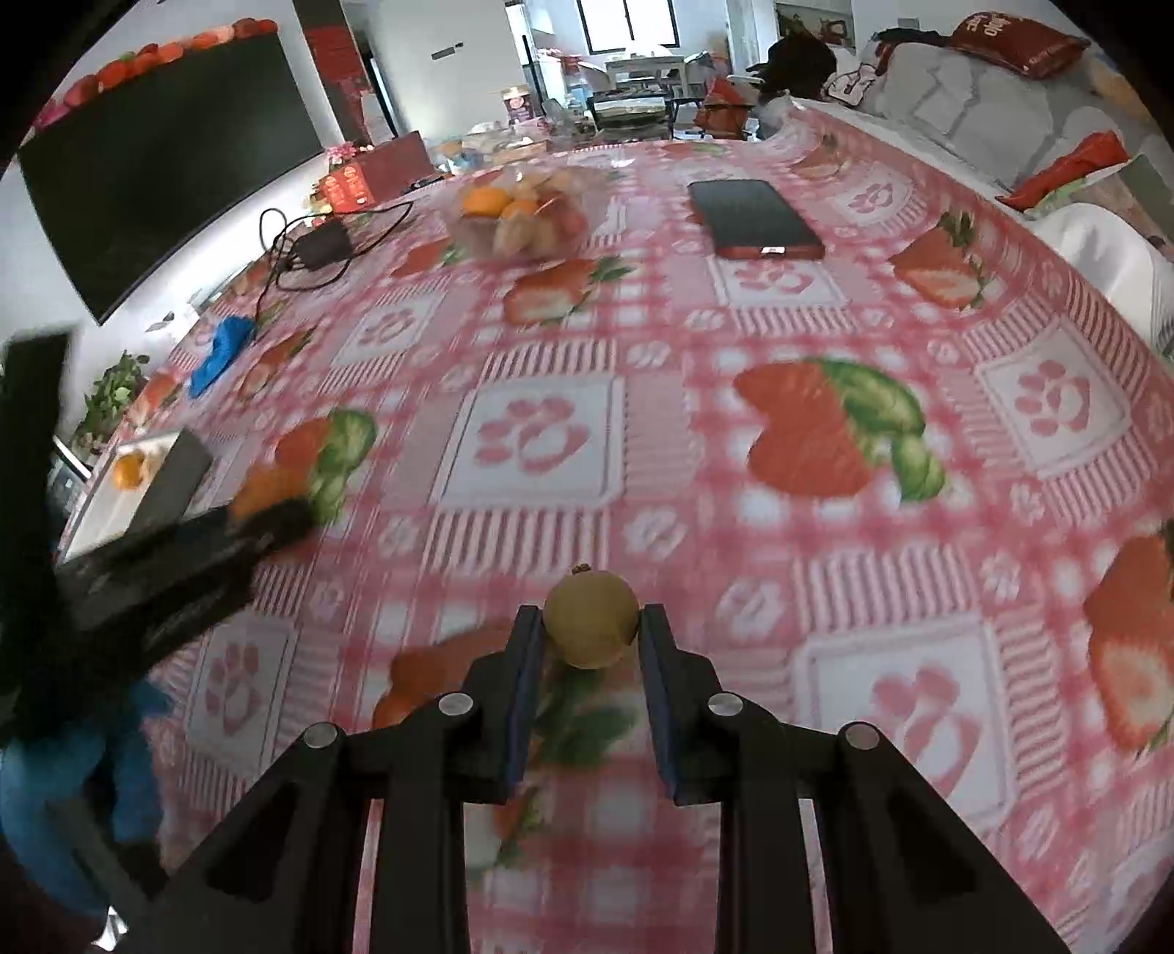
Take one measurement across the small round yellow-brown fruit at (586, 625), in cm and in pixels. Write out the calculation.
True size ≈ 2.6 cm
Edges: (574, 667), (604, 571)
Apparent size = √((604 - 574)² + (667 - 571)²) = 101 px
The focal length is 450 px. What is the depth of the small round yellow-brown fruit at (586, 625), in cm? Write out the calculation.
Depth = focal length × true size / apparent size = 450 × 2.6 / 101 = 11.6 cm
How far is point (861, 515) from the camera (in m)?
0.136
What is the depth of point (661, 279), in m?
0.241
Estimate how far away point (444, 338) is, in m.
0.246
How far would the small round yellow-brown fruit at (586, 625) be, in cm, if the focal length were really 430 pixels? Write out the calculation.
Depth = focal length × true size / apparent size = 430 × 2.6 / 101 = 11.1 cm
